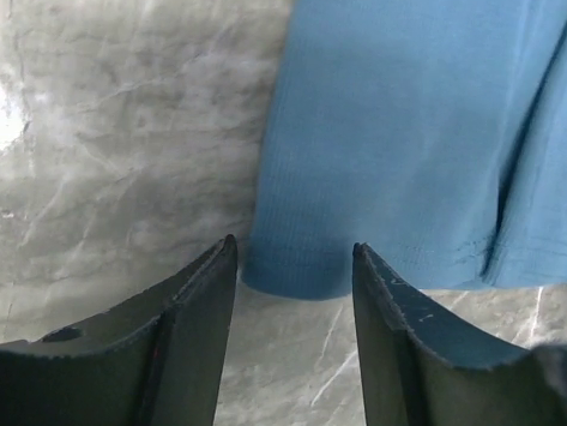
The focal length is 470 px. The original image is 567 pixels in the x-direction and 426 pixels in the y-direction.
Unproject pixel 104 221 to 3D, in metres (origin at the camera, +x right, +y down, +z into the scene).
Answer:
(-0.053, 0.002, 0.142)

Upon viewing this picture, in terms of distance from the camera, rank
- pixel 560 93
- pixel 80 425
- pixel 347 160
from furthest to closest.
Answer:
pixel 560 93 > pixel 347 160 > pixel 80 425

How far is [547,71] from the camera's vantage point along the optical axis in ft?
0.584

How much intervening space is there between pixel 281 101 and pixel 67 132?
0.061m

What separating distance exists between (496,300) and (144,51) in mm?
193

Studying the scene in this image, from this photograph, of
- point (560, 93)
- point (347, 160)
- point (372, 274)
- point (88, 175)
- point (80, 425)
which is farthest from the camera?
point (560, 93)

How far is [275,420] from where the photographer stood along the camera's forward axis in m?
0.200

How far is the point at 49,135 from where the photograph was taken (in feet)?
0.419

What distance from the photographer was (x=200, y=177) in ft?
0.483

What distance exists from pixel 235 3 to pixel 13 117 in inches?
2.60

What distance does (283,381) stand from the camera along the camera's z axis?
19.3 centimetres

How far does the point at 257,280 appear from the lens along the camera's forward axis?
16.7 cm

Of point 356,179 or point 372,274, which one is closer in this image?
point 372,274

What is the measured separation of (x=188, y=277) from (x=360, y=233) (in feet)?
0.256

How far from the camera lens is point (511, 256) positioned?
197mm

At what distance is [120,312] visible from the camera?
3.56 inches

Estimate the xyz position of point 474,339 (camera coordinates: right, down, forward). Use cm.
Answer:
(3.1, 2.0, 7.5)

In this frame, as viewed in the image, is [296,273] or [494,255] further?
[494,255]

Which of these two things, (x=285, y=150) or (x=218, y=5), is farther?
(x=285, y=150)

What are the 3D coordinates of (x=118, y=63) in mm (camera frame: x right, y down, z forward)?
(-44, -40, 127)

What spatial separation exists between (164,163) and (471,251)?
126 mm

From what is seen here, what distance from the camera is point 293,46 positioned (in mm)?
140

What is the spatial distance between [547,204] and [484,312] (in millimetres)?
62
